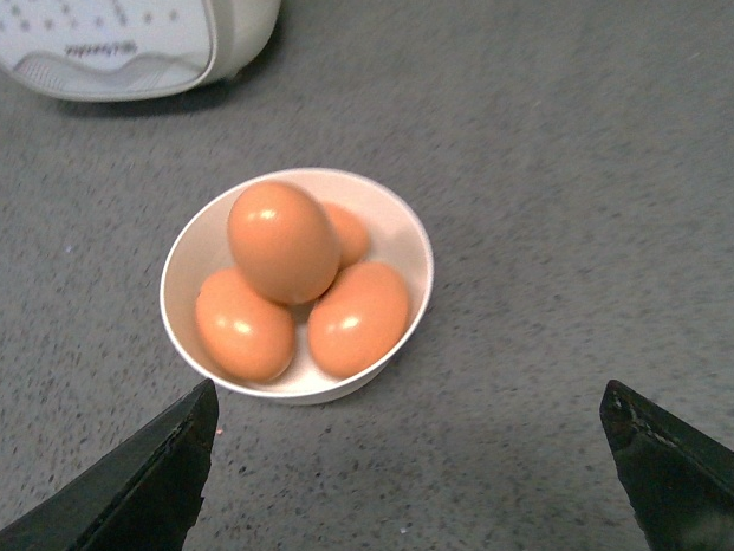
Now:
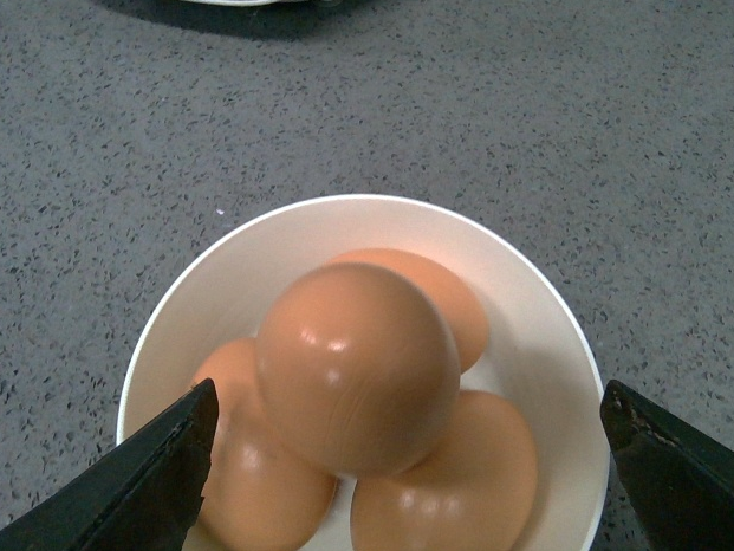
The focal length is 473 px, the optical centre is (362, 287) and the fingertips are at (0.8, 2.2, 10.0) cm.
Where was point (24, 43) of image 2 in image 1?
[23, 153]
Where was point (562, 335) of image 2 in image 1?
[407, 225]
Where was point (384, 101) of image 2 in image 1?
[284, 131]
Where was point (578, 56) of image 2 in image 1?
[407, 74]
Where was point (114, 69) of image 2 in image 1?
[92, 154]
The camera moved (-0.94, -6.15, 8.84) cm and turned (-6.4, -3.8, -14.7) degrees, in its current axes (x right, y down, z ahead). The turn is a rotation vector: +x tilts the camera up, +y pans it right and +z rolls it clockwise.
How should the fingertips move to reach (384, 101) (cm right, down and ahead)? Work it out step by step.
Match in image 1: (284, 131)
Lens distortion: small
Without the rotation = (284, 131) rotated by (6.4, 3.8, 14.7) degrees = (363, 60)
Parallax in y = 60 - 101 = -41 px
Pixels from centre = 60 - 287 = -227 px
Depth = (focal length * move down - pixels from centre * move ahead) / parallax = (473 * (-6.15) - (-227) * 8.84) / (-41) = (-2908.95 - (-2006.68)) / (-41) = -902.27 / (-41) = 22.0 cm
Right of the camera = (x - centre x) * depth / focal length = (384 - 362) * 22.0 / 473 = 1.0 cm
Down from the camera = (y - centre y) * depth / focal length = (101 - 287) * 22.0 / 473 = -8.7 cm
Offset = (right, down, depth) - fingertips = (1.0, -8.7, 22.0) - (0.8, 2.2, 10.0) = (0.2, -10.9, 12.0) cm
Would the fingertips close on that exact spot? no
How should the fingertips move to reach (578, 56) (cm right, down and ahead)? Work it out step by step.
Match in image 1: (407, 74)
Lens distortion: small
Without the rotation = (407, 74) rotated by (6.4, 3.8, 14.7) degrees = (506, 28)
Parallax in x = 506 - 578 = -72 px
Pixels from centre = 506 - 362 = 144 px
Depth = (focal length * move right - pixels from centre * move ahead) / parallax = (473 * (-0.94) - 144 * 8.84) / (-72) = (-444.62 - 1272.96) / (-72) = -1717.58 / (-72) = 23.9 cm
Right of the camera: about 11.1 cm
Down from the camera: about -11.9 cm
Offset = (right, down, depth) - fingertips = (11.1, -11.9, 23.9) - (0.8, 2.2, 10.0) = (10.3, -14.1, 13.9) cm
Would the fingertips close on that exact spot? no
